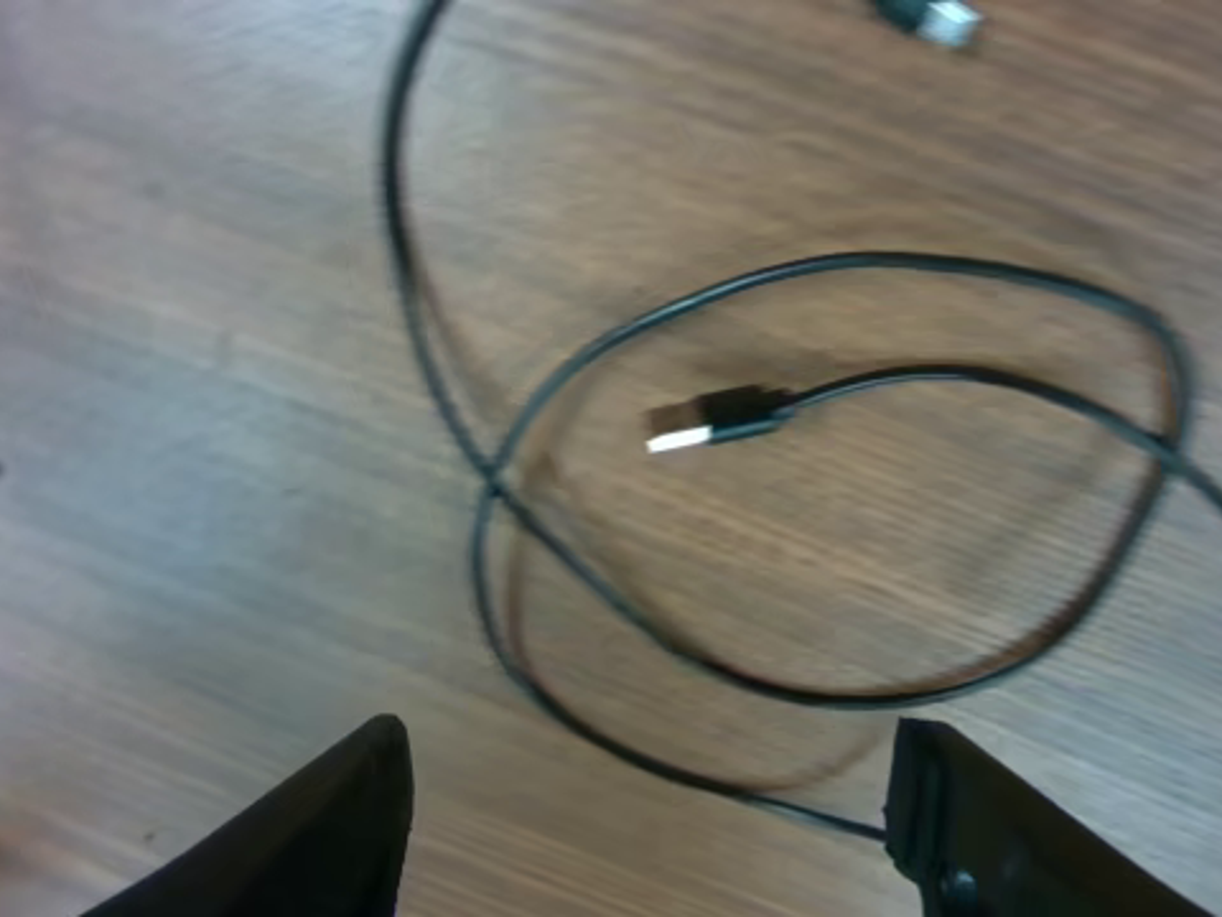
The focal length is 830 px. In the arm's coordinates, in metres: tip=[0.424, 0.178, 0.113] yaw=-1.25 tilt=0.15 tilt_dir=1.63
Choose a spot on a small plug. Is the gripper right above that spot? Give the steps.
Small plug: pixel (731, 416)
Where the gripper would land: (737, 421)
Gap right in the picture ≈ -0.002 m
Gap up in the picture ≈ 0.002 m
Picture right, in the arm's axes = (cos(yaw), sin(yaw)) = (cos(-1.25), sin(-1.25)) = (0.315, -0.949)
Picture up, in the arm's axes = (-sin(yaw), cos(yaw)) = (0.949, 0.315)
Move = gap right · picture right + gap up · picture up = -0.002 · (0.315, -0.949) + 0.002 · (0.949, 0.315) = (0.001, 0.003) m
Goal = tip + move = (0.424, 0.178) + (0.001, 0.003) = (0.425, 0.181) m
Length of the move = √(0.001² + 0.003²) = 0.003 m
Lined up (within 0.02 m)? 0.003 < 0.02, so yes
